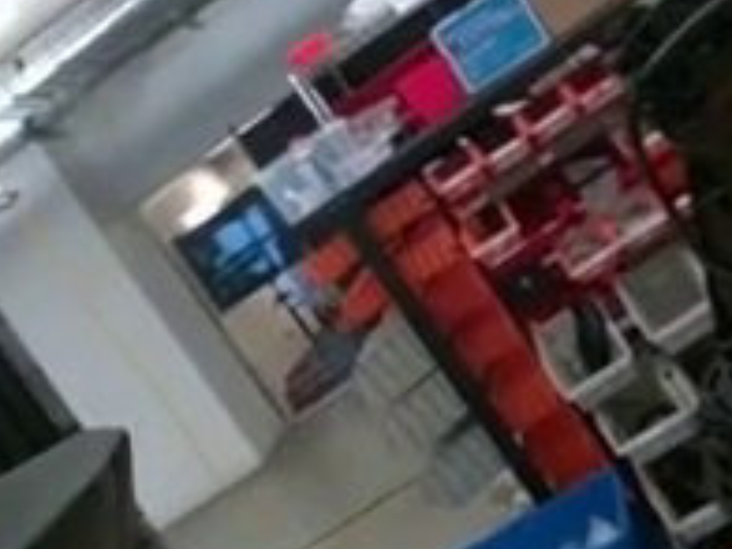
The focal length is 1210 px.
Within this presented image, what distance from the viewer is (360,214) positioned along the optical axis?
9.495ft

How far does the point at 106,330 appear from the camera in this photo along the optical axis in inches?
206.37

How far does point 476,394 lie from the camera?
2.960m

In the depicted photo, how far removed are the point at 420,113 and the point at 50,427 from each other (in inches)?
83.17

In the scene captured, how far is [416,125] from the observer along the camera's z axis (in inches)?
109.35

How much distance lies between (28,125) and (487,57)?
3.197 metres

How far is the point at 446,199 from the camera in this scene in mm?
2820

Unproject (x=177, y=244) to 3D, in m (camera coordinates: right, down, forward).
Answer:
(-0.817, -0.129, 5.201)

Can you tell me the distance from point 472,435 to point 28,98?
275.4 centimetres

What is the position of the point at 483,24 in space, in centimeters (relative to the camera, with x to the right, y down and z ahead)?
(23.3, -50.3, 244.8)

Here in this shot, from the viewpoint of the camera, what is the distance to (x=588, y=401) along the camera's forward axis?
265.4cm

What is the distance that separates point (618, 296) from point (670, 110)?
224.1cm

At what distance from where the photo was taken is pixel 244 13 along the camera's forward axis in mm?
5116

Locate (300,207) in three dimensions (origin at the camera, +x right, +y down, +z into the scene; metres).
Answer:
(-0.164, -0.165, 2.981)

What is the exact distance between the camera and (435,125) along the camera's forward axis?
258.3 cm

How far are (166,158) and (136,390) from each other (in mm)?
1008

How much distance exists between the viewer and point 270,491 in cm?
513.1
